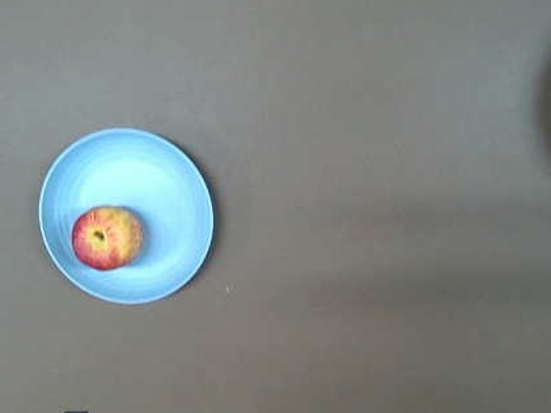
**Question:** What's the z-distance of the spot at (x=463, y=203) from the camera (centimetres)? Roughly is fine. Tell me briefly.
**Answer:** It's 60 cm away.

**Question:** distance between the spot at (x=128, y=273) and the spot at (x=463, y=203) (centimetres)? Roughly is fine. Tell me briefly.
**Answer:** 41 cm

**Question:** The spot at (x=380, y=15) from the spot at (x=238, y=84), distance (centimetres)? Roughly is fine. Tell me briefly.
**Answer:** That's roughly 17 cm.

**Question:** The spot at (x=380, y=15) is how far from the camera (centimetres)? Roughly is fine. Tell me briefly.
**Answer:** That's 58 cm.

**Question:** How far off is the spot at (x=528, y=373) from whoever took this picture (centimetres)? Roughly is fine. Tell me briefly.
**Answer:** It's 62 cm away.

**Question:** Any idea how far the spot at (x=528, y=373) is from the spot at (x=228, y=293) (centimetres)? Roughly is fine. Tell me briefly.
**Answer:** Straight line: 39 cm.

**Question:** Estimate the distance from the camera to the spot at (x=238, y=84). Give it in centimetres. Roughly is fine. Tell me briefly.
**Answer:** About 59 cm.

